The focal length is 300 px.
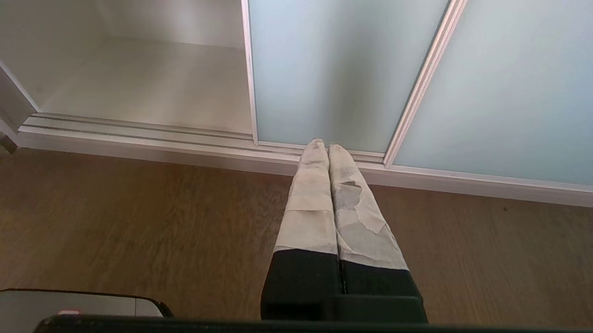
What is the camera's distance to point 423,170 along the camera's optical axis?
90.7 centimetres

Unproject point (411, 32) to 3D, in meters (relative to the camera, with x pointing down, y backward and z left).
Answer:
(-0.288, -0.627, -0.239)

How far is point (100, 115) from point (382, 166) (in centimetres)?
93.0

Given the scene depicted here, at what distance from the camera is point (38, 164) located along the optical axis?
92.5cm

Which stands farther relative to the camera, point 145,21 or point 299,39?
point 145,21

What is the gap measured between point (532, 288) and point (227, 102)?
3.525 ft

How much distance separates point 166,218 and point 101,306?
39.1 centimetres

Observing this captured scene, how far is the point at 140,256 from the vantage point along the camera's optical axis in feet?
2.536

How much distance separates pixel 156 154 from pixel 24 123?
429 millimetres

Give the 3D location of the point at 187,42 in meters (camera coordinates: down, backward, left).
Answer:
(-0.539, -1.264, 0.473)

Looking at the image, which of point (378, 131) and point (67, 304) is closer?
point (67, 304)

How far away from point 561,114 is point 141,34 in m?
1.475

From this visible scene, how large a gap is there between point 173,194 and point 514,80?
927 millimetres

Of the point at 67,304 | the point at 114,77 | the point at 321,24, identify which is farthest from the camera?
the point at 114,77

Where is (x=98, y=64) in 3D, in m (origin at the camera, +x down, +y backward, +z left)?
(-0.399, -1.136, 0.769)

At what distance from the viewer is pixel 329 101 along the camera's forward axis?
792 millimetres

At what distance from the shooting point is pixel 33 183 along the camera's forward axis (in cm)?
88.0

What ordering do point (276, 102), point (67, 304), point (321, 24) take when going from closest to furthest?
point (67, 304) → point (321, 24) → point (276, 102)

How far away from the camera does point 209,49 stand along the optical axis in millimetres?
1243

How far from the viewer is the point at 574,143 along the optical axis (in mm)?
782

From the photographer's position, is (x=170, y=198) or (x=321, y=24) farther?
(x=170, y=198)

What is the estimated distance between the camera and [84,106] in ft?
3.263

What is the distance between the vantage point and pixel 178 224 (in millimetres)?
835
